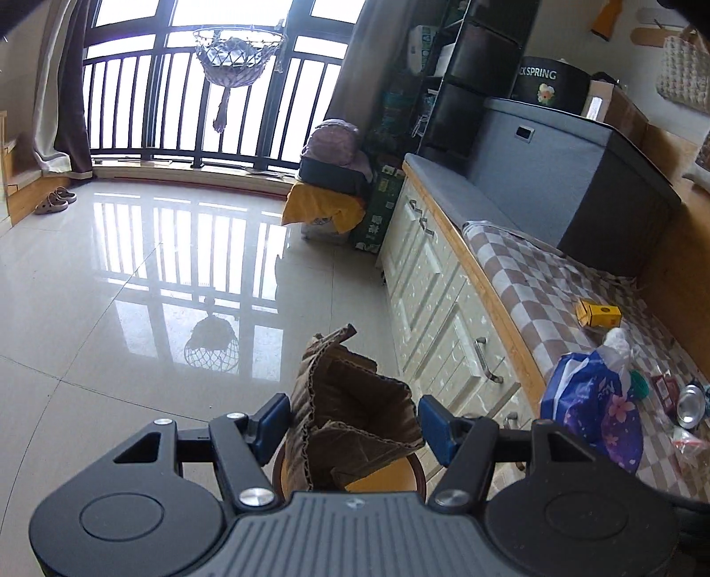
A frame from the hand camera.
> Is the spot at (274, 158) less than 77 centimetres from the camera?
No
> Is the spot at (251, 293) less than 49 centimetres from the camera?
No
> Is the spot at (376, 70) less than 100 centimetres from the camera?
No
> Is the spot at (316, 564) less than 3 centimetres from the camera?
No
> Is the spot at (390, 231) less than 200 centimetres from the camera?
Yes
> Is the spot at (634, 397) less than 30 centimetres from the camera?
Yes
